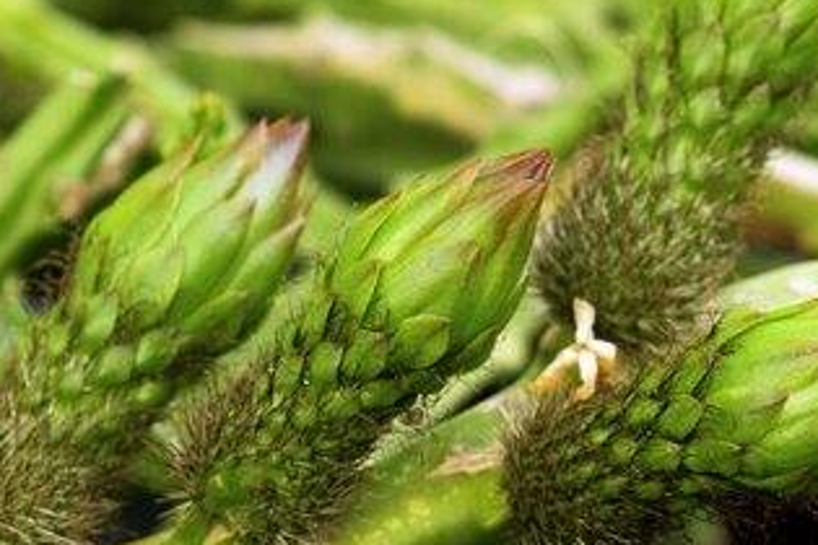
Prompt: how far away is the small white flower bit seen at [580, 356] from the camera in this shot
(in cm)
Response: 47.6 cm

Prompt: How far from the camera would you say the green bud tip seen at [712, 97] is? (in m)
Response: 0.509 m

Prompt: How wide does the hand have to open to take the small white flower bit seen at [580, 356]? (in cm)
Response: 0.8 cm

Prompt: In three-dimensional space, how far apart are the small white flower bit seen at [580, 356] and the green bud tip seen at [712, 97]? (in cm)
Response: 5.6 cm

